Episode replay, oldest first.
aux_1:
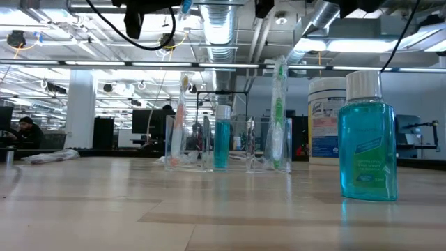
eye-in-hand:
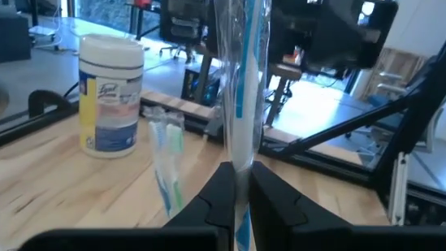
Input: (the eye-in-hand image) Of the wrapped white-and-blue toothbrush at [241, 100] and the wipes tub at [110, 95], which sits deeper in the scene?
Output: The wipes tub, I'd say.
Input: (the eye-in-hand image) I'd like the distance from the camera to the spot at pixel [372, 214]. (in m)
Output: That's 0.534 metres.
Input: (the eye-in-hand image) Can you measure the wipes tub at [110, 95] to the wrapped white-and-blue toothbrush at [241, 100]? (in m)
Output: 0.399 metres or so.
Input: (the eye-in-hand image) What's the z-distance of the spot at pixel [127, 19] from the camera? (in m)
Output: Close to 4.768 metres.
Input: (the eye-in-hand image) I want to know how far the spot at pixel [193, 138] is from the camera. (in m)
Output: Looks like 0.646 metres.
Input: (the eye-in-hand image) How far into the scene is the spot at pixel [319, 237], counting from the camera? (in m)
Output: I'd estimate 0.045 metres.
